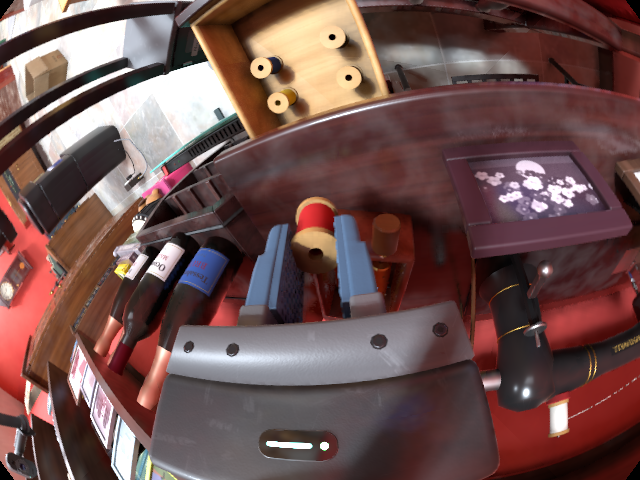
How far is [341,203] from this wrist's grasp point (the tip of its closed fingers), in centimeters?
11.2

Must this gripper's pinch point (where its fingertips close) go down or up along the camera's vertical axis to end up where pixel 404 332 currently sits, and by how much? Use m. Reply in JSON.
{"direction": "down", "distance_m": 0.022}

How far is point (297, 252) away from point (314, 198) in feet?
0.133

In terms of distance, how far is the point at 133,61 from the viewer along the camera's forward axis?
297mm

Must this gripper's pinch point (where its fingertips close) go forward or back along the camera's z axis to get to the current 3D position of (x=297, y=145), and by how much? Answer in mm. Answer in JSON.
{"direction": "forward", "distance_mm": 65}

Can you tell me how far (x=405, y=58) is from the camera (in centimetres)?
56.1

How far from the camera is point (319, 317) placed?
0.270 meters

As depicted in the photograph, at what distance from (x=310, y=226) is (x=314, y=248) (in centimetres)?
1.5

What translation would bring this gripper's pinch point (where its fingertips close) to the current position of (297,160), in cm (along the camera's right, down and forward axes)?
(-2.0, -7.7, 7.7)

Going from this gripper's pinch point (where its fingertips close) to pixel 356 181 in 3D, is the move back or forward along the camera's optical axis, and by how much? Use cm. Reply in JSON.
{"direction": "forward", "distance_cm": 7.9}

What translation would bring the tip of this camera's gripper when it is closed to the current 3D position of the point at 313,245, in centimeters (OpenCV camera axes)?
(-0.2, -0.1, -1.6)

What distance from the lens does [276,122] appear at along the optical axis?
296 mm

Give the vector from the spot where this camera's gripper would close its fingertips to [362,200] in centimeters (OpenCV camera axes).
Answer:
(4.3, -4.2, 9.3)

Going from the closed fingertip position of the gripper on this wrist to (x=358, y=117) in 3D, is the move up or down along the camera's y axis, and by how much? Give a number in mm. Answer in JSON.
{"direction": "up", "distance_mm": 100}

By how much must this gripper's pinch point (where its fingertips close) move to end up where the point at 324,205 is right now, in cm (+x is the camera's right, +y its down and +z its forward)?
(0.4, -2.4, 0.9)

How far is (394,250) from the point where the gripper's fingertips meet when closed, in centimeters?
6.0

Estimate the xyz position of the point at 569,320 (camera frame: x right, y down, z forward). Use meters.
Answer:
(0.484, 0.156, 0.247)

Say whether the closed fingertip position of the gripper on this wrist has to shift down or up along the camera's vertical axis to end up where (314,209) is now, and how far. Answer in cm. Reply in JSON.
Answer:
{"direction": "up", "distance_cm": 2.1}

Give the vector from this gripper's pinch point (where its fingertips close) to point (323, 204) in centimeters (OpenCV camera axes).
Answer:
(0.3, -2.5, 0.9)

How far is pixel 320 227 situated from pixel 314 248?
0.018 meters
